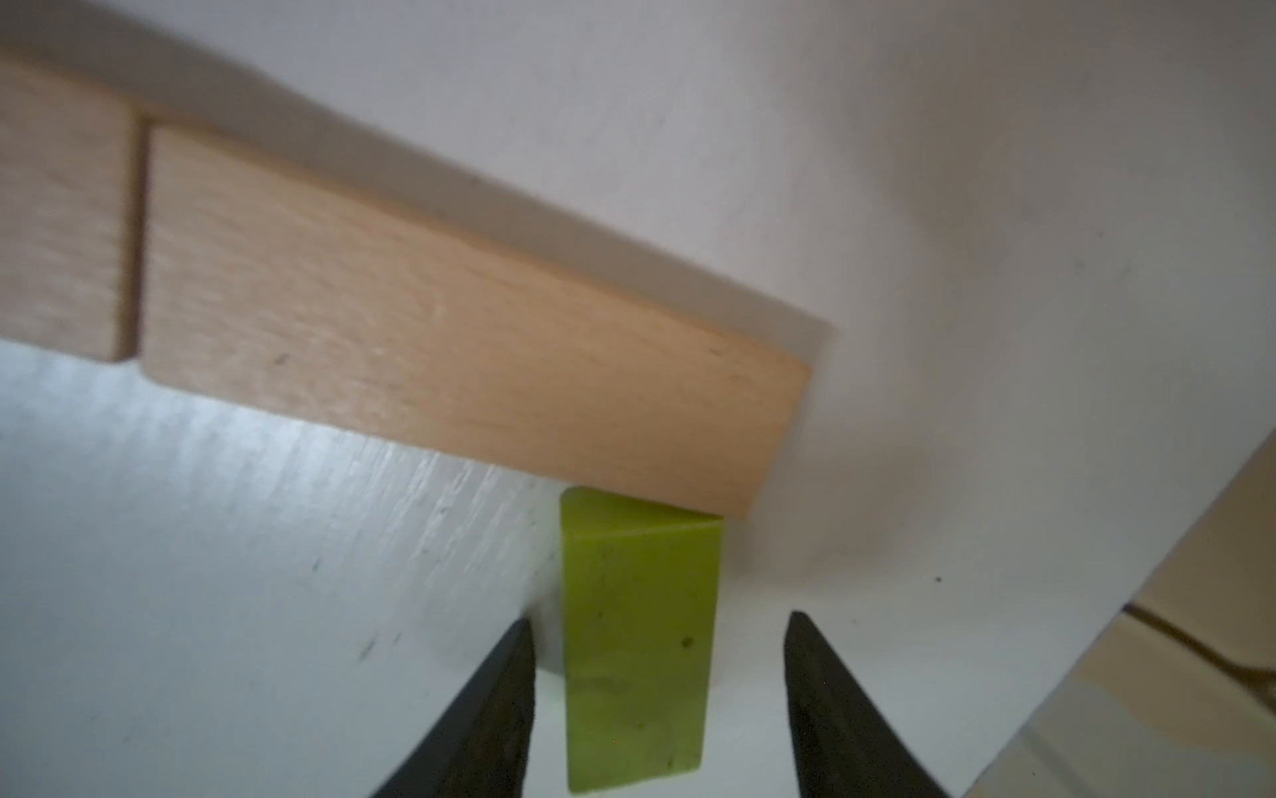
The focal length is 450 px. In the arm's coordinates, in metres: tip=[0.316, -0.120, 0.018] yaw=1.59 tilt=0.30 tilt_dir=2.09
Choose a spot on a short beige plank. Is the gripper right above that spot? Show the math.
Short beige plank: pixel (334, 311)
Where the gripper would land: (647, 648)
Offset right in the picture ≈ -0.046 m
Offset up in the picture ≈ 0.069 m
Picture right, in the arm's axes = (cos(yaw), sin(yaw)) = (cos(1.59), sin(1.59)) = (-0.019, 1.000)
Picture up, in the arm's axes = (-sin(yaw), cos(yaw)) = (-1.000, -0.019)
Move = offset right * picture right + offset up * picture up = -0.046 * (-0.019, 1.000) + 0.069 * (-1.000, -0.019) = (-0.068, -0.047) m
Goal = tip + move = (0.316, -0.120) + (-0.068, -0.047) = (0.248, -0.167) m
Length of the move = sqrt((-0.068)^2 + (-0.047)^2) = 0.083 m
Lined up (within 0.02 m)? 0.083 >= 0.02, so no
